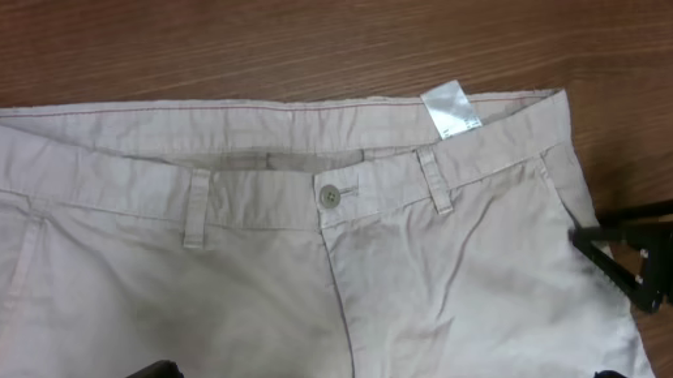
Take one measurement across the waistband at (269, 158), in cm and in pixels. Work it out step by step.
Real size: about 9.4 cm
Opposite edges: (268, 102), (272, 229)
Size in pixels = sqrt((272 - 268)^2 + (229 - 102)^2) = 127 px
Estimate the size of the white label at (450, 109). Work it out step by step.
Real size: about 4.1 cm
Opposite edges: (439, 87), (462, 132)
Size in pixels = sqrt((462 - 439)^2 + (132 - 87)^2) = 51 px
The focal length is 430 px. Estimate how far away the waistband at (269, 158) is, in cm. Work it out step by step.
Depth = focal length * real size / size in pixels = 430 * 9.4 / 127 = 31.8 cm
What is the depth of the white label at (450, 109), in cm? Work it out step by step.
Depth = focal length * real size / size in pixels = 430 * 4.1 / 51 = 34.6 cm
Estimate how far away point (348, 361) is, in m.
0.328
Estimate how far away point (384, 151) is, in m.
0.334
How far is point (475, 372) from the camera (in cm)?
35.2
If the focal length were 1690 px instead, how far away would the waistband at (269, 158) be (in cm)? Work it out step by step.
Depth = focal length * real size / size in pixels = 1690 * 9.4 / 127 = 125.1 cm
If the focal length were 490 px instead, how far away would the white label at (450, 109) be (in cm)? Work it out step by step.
Depth = focal length * real size / size in pixels = 490 * 4.1 / 51 = 39.4 cm
